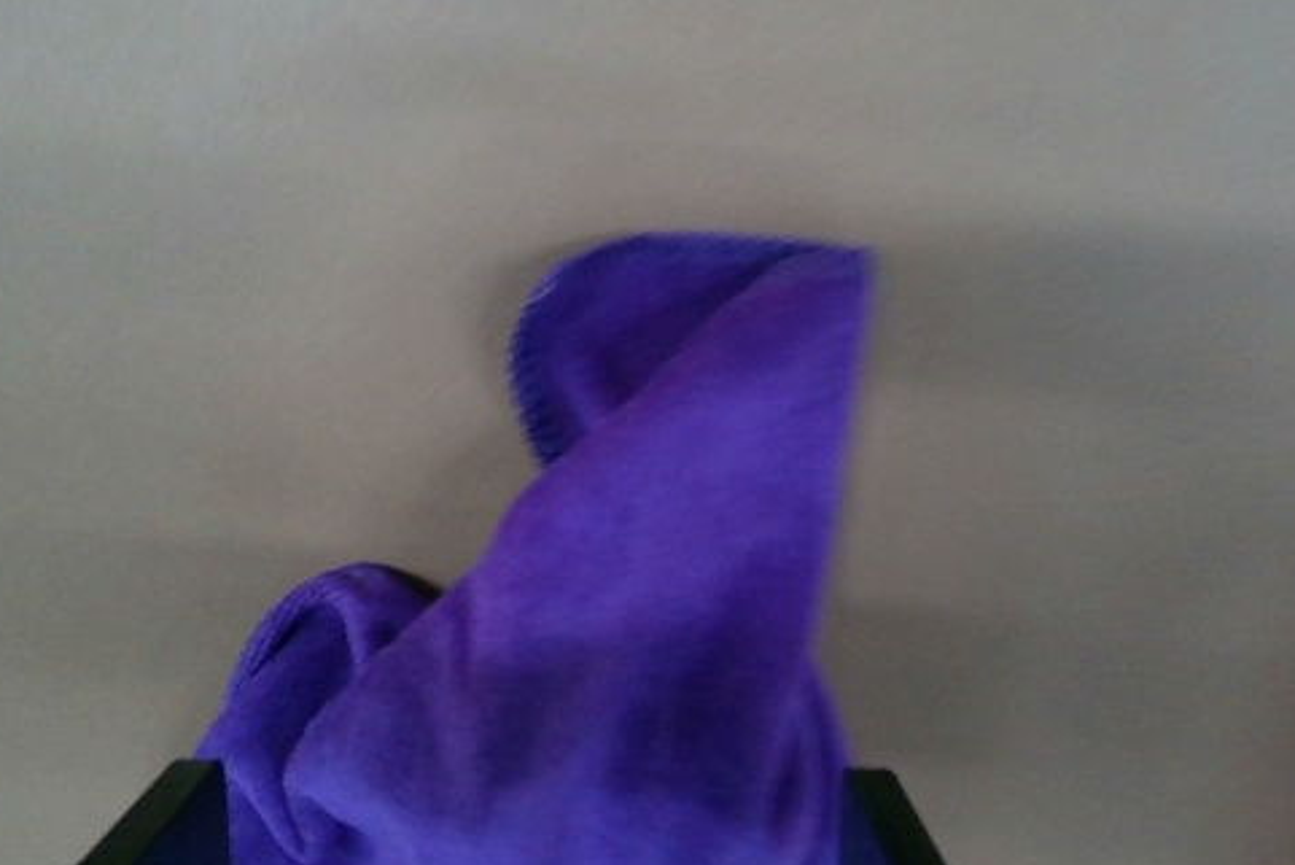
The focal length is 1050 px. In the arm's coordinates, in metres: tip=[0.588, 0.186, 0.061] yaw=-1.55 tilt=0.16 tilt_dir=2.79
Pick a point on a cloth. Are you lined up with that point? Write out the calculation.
Cloth: pixel (537, 796)
Where the gripper would land: (562, 687)
Error right in the image ≈ -0.004 m
Error up in the image ≈ -0.022 m
Image right, in the arm's axes = (cos(yaw), sin(yaw)) = (cos(-1.55), sin(-1.55)) = (0.021, -1.000)
Image up, in the arm's axes = (-sin(yaw), cos(yaw)) = (1.000, 0.021)
Move = error right * image right + error up * image up = -0.004 * (0.021, -1.000) + (-0.022) * (1.000, 0.021) = (-0.022, 0.004) m
Goal = tip + move = (0.588, 0.186) + (-0.022, 0.004) = (0.566, 0.190) m
Length of the move = sqrt((-0.022)^2 + 0.004^2) = 0.022 m
Lined up (within 0.02 m)? 0.022 >= 0.02, so no
